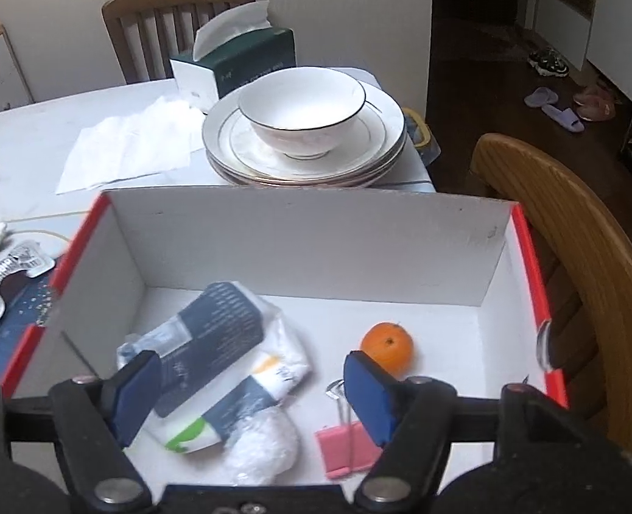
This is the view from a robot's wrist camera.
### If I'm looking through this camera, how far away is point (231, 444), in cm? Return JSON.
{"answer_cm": 25.4}

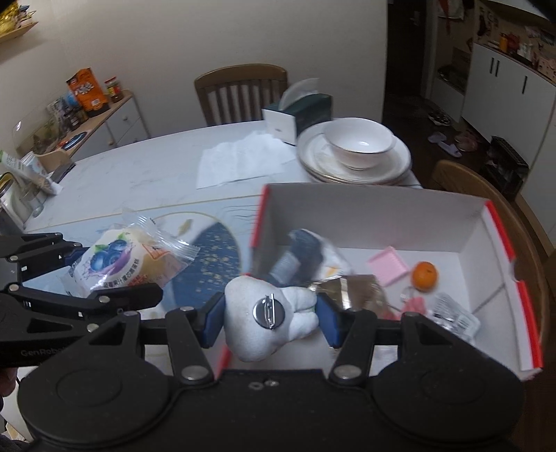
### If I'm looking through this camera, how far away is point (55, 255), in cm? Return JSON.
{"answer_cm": 14.6}

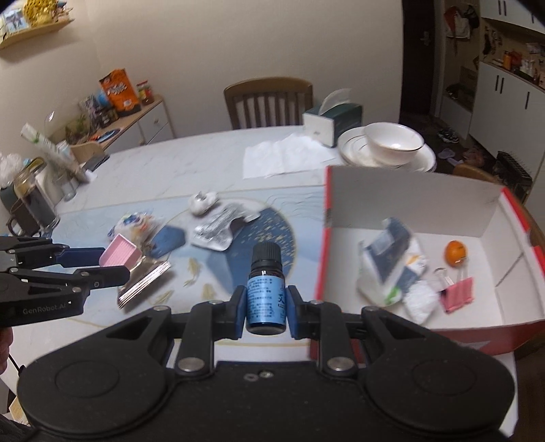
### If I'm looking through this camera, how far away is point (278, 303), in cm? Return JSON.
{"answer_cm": 13.3}

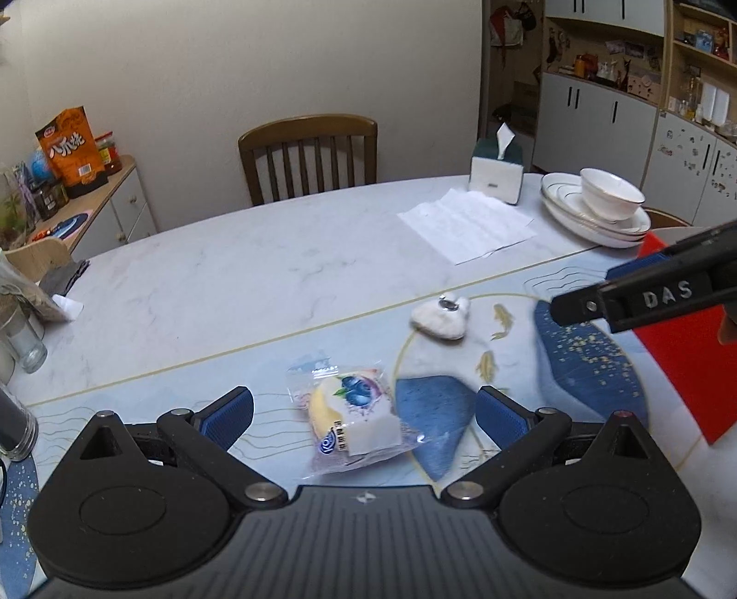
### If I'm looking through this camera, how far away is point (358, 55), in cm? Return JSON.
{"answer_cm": 93.4}

